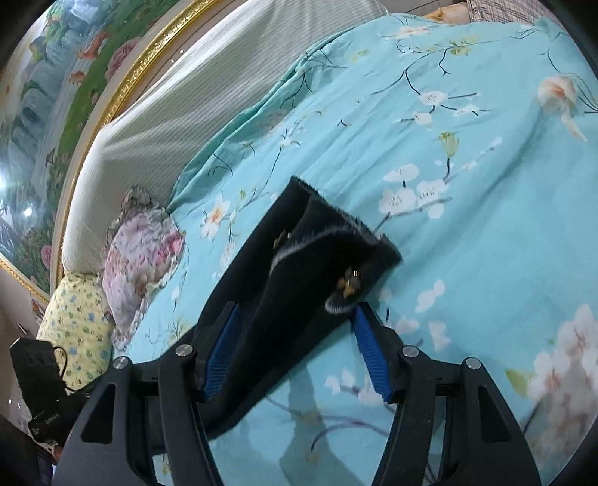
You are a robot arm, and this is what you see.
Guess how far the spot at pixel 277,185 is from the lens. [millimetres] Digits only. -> 284
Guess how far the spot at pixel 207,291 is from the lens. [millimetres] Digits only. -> 308
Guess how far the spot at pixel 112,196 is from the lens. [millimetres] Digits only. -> 484
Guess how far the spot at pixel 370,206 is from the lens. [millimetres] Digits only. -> 161
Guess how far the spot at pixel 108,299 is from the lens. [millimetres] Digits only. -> 540
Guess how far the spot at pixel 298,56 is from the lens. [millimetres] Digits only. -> 421
